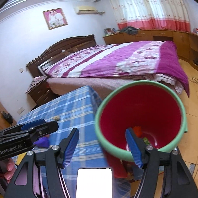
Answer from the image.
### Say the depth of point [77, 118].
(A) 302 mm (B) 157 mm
A

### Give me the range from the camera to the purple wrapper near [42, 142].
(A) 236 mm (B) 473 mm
A

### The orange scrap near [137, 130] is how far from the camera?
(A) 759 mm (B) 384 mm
B

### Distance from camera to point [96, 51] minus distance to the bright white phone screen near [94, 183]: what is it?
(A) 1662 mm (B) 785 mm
A

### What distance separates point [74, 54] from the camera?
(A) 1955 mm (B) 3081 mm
A

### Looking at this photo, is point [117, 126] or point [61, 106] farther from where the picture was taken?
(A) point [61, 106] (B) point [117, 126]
A

